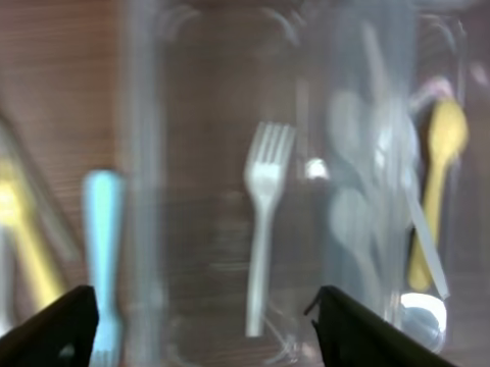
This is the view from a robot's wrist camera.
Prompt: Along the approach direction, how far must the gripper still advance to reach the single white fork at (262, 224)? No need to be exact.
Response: 15 centimetres

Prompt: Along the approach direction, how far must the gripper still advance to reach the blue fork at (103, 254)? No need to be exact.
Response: 13 centimetres

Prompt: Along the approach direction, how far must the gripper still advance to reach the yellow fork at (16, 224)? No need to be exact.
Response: 14 centimetres

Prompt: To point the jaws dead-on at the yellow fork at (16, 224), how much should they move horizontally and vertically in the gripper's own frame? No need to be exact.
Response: 14 centimetres to the left, 6 centimetres down

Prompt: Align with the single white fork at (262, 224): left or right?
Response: right

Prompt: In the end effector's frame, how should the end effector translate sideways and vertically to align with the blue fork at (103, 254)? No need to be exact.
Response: 8 centimetres to the left, 9 centimetres down

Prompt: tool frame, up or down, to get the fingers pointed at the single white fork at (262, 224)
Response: down

